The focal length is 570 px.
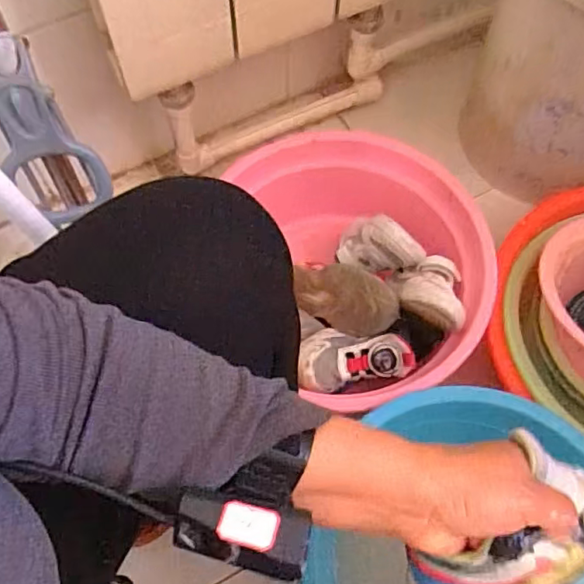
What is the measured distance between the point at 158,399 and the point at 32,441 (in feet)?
0.20

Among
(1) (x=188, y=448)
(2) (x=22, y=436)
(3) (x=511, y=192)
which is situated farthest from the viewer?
(3) (x=511, y=192)

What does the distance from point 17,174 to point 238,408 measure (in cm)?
40.1

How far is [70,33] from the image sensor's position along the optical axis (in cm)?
69.2

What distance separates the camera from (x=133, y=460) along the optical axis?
288 millimetres

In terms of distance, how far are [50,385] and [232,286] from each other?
174 millimetres

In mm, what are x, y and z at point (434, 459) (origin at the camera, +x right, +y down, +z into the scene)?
(81, 97, 316)

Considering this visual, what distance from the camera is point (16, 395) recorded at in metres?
0.25

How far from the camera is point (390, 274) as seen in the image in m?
0.75

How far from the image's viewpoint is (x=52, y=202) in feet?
1.99

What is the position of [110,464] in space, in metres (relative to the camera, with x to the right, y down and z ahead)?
(-0.093, 0.090, 0.286)

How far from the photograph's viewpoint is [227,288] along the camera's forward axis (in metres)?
0.42

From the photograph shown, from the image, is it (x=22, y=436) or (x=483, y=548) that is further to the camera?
(x=483, y=548)

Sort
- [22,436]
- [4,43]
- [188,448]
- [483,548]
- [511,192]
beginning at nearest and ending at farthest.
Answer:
[22,436], [188,448], [483,548], [4,43], [511,192]

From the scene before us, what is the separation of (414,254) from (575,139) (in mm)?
269

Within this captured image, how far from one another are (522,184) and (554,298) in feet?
0.84

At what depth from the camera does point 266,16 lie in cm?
70.0

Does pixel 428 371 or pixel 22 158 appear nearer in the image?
pixel 22 158

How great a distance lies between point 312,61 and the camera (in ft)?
3.21

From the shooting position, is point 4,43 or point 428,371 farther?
point 428,371

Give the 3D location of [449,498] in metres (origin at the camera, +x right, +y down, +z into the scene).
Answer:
(0.087, 0.116, 0.306)

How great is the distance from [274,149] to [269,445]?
0.57 m

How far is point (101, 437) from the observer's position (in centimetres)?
28.2
